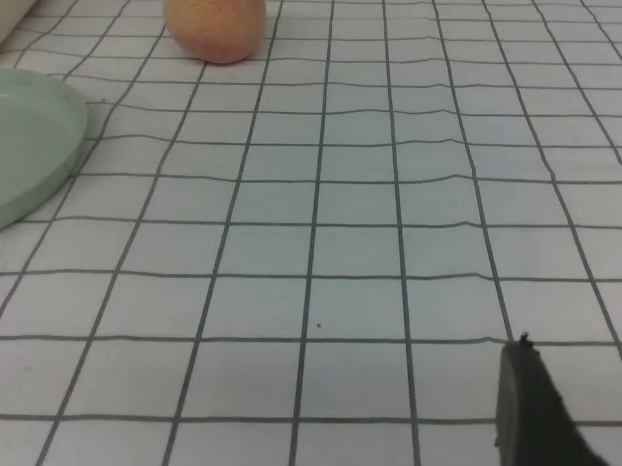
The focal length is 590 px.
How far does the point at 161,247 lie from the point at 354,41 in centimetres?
27.0

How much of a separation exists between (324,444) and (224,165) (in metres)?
0.197

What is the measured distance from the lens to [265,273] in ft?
0.977

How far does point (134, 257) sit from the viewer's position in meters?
0.310

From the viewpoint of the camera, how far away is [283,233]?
1.047ft

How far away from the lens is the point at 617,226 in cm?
31.0

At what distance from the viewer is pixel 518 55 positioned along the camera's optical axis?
0.465 m

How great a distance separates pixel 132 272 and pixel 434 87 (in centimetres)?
25.5

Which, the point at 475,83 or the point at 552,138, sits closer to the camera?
the point at 552,138

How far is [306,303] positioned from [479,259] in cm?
9.2

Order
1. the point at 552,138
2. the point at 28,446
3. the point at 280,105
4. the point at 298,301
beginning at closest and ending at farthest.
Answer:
1. the point at 28,446
2. the point at 298,301
3. the point at 552,138
4. the point at 280,105

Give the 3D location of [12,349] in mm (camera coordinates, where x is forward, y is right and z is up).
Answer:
(271, -131, -52)

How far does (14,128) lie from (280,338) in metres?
0.250

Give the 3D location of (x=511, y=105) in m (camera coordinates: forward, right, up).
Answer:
(0.408, 0.142, 0.091)

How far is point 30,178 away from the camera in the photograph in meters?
0.358

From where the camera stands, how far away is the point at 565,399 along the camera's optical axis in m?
0.235

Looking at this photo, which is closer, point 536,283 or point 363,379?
point 363,379

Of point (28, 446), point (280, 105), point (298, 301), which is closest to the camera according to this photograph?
point (28, 446)

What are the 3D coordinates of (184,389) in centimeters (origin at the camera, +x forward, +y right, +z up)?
(24.9, -5.3, -6.6)

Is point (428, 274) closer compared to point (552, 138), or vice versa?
point (428, 274)

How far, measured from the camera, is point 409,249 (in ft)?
1.002

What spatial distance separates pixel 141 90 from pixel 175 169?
0.354 ft

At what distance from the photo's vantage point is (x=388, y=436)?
0.228m
